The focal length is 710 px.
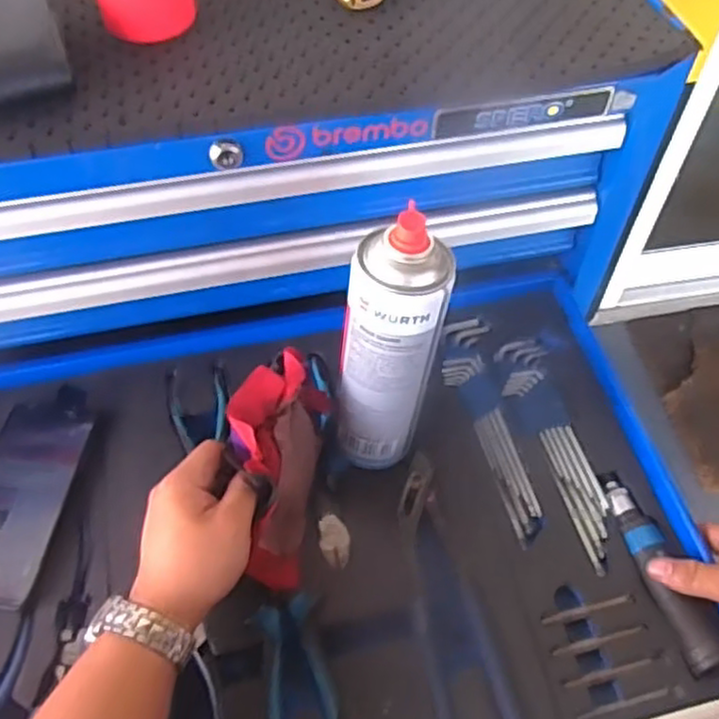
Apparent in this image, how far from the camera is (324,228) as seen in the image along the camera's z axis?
2.065 feet

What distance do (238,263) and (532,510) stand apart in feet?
1.07

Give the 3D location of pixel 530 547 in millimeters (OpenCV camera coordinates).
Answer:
(134, 148, 549)

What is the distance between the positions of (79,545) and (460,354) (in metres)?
0.36

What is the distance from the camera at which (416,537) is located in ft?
1.77

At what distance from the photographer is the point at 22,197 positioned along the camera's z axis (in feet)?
1.55

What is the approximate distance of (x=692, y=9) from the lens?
3.441 feet

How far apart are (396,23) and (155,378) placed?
347 millimetres

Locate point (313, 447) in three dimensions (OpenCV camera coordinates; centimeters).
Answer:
(-3.5, 6.9, 54.7)

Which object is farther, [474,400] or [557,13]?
[474,400]

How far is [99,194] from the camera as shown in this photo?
1.630 feet

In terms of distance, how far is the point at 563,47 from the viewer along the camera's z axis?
506 mm

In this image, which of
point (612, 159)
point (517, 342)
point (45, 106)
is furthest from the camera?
point (517, 342)

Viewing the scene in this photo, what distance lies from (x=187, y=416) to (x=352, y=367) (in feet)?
0.61

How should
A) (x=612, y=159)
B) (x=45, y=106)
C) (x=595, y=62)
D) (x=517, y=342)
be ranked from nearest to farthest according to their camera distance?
(x=45, y=106) → (x=595, y=62) → (x=612, y=159) → (x=517, y=342)

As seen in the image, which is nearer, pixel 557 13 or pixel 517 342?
pixel 557 13

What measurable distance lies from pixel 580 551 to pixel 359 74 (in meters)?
0.39

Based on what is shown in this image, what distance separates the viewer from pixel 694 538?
529 mm

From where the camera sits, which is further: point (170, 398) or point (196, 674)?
point (170, 398)

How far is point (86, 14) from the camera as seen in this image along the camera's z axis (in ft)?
1.73

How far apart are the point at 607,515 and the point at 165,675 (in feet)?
1.16

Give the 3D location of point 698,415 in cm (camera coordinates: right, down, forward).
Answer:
(70.9, 12.1, 147.1)

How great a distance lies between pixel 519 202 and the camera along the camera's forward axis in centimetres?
61.2
